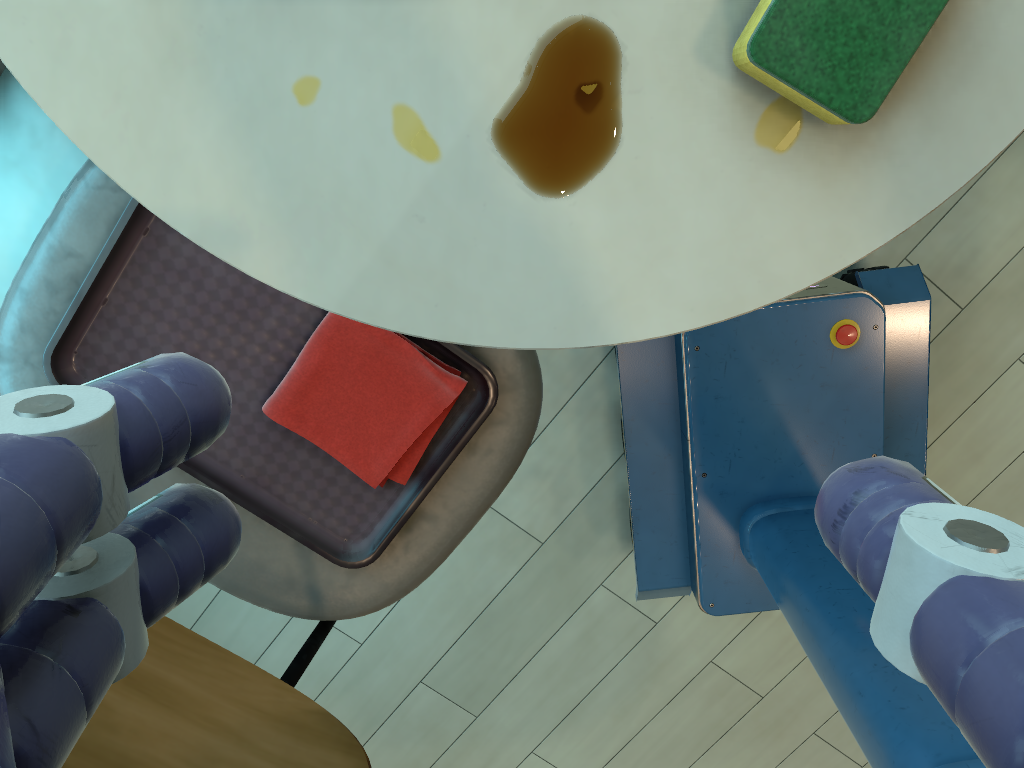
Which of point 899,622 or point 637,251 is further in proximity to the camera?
point 637,251

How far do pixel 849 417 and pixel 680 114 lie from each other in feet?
3.388

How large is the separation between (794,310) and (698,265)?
90.0 cm

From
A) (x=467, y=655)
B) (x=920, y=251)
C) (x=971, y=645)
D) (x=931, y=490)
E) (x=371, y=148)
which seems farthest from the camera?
(x=467, y=655)

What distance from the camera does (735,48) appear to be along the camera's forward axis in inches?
14.08

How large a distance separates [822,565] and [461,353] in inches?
26.57

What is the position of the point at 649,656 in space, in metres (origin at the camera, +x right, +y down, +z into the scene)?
(0.304, 0.603, 1.732)

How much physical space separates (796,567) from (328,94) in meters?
0.998

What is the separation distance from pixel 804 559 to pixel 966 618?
1142 millimetres

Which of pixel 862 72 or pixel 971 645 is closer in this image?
pixel 971 645

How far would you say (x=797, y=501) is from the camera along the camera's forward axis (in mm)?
1299

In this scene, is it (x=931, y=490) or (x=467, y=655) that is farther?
(x=467, y=655)

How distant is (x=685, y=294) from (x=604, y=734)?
1640 mm

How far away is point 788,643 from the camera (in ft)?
5.650

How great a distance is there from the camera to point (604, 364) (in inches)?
60.07

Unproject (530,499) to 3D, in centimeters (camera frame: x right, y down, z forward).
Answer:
(3.8, 23.8, 161.5)

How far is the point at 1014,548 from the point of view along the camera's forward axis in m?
0.100

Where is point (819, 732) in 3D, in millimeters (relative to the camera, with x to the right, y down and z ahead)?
(705, 800, 1795)

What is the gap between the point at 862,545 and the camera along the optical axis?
0.370 ft

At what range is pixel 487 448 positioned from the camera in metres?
0.817

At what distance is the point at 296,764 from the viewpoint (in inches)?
26.79

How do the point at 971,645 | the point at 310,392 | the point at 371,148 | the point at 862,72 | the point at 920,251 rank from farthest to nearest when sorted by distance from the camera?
the point at 920,251 → the point at 310,392 → the point at 371,148 → the point at 862,72 → the point at 971,645

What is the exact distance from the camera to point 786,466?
51.16 inches
